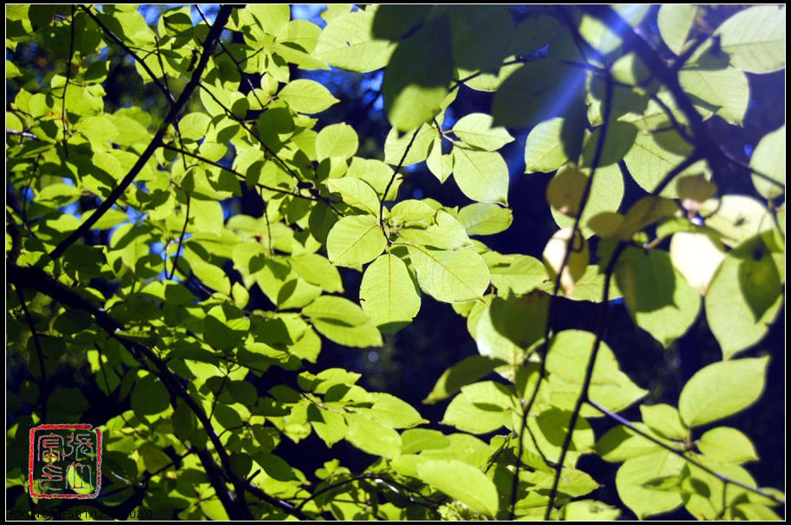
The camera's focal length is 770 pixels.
Q: What is the real-world size of the green leaf at [744, 297] at its longest? Use m. Answer in JSON.
A: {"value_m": 0.084}
Q: How wide is the green leaf at [744, 297] where the fingers would close on it? Use m. Answer in JSON.
A: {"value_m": 0.050}
Q: How far into the scene is the thin twig at [555, 292], counting from the camera? Use m. Answer in JSON.
A: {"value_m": 0.496}
Q: Give me the depth of the green leaf at [744, 297]. Use m. Answer in JSON.
A: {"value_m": 0.511}
